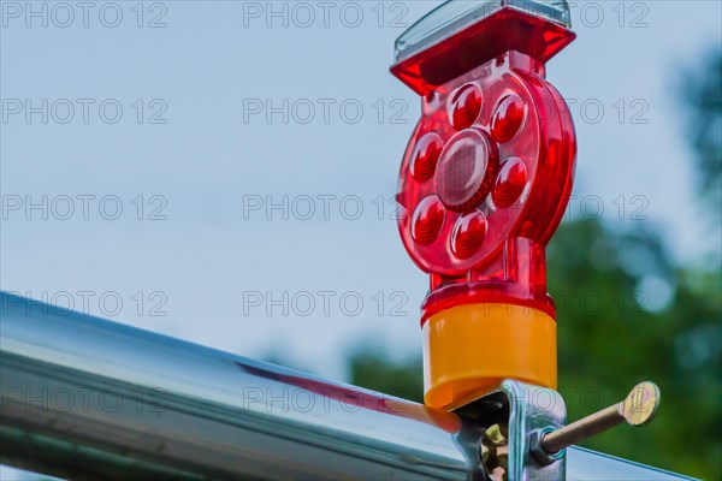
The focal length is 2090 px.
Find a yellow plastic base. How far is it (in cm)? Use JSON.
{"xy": [485, 351], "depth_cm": 89.7}
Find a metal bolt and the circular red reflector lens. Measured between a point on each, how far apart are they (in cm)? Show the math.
Metal bolt: pixel (607, 419), depth ~ 82.9 cm
Circular red reflector lens: pixel (466, 171), depth ~ 93.1 cm
Offset in the image plane ~ 11.4 cm
Depth offset = 93.1 - 82.9 = 10.2 cm
Straight-line distance = sqrt(offset in the image plane**2 + depth offset**2) = sqrt(11.4**2 + 10.2**2) = 15.3 cm
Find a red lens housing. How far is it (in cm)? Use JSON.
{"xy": [487, 161], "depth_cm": 92.0}
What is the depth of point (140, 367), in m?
0.80
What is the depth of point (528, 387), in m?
0.88
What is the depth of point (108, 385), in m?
0.79
